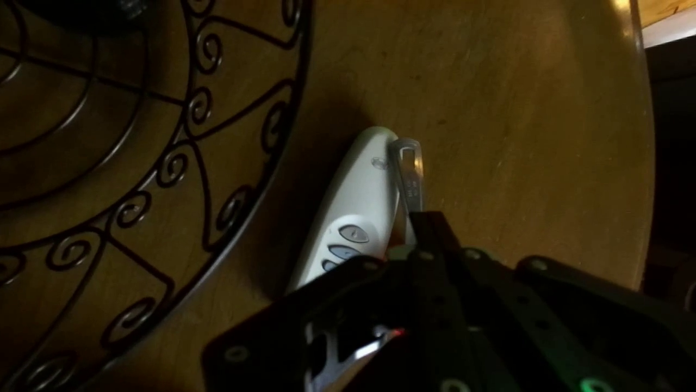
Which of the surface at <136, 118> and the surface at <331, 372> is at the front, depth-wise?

The surface at <331, 372>

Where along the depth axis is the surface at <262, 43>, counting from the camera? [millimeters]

238 mm

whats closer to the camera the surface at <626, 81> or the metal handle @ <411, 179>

The metal handle @ <411, 179>

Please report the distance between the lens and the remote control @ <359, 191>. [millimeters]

243 mm

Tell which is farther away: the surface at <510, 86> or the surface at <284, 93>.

The surface at <510, 86>

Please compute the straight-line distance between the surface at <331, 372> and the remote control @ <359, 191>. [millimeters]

146 mm

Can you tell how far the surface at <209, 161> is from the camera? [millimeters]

236 mm

